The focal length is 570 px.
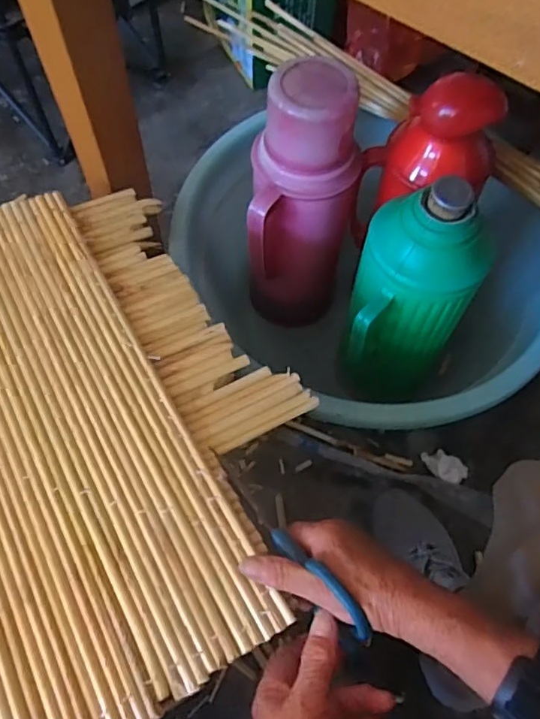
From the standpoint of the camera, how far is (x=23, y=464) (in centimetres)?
43.0

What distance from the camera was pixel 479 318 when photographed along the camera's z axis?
79.9 cm

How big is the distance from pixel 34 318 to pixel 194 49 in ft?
2.74

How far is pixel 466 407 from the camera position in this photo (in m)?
0.60

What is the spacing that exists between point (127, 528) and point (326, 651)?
0.16 metres

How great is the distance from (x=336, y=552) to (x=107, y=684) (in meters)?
0.17

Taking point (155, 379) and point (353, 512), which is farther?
point (353, 512)

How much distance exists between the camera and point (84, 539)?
0.40 meters

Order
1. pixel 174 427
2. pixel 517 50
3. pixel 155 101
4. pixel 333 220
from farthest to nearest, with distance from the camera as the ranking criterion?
pixel 155 101 → pixel 333 220 → pixel 174 427 → pixel 517 50

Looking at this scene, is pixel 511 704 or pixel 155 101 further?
pixel 155 101

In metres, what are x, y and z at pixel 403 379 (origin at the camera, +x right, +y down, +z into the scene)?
(0.181, 0.027, 0.772)

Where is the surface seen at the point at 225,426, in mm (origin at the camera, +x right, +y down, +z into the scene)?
(-36, 54, 458)

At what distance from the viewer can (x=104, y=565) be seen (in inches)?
15.62

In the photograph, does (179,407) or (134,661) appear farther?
(179,407)

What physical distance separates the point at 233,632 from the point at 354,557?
96mm

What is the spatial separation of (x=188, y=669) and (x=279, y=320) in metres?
0.55

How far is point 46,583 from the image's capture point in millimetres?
388

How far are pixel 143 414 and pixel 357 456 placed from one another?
15.12 inches

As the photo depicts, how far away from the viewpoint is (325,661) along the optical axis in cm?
34.0

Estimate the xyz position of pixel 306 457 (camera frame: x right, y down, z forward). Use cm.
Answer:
(4.8, 13.0, 75.3)

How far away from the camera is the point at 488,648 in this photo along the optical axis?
0.32 meters

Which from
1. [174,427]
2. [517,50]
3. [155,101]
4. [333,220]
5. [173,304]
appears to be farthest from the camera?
[155,101]

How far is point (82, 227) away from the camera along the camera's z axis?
540 mm
